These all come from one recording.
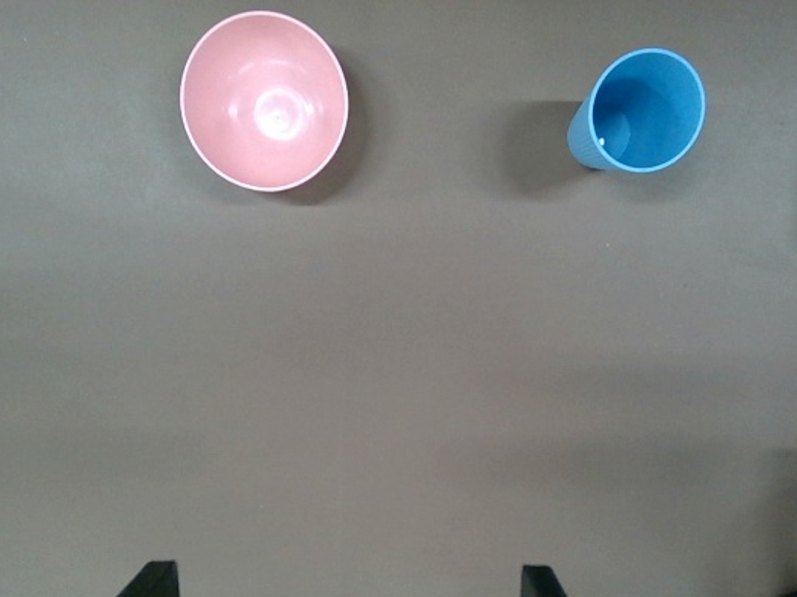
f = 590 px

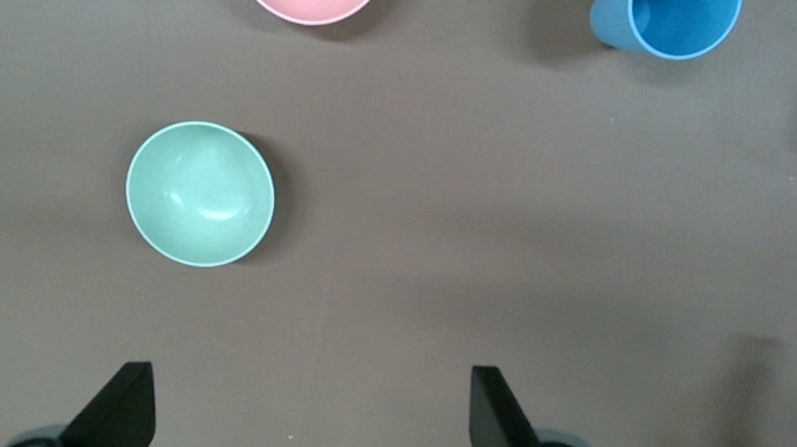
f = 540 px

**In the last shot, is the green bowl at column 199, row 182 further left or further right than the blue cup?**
left

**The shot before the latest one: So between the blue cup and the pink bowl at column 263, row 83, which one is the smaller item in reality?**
blue cup

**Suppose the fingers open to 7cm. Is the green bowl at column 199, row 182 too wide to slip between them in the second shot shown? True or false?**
true

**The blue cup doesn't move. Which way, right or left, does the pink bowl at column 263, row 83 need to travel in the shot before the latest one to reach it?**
right

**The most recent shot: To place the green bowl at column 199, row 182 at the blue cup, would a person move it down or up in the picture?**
up

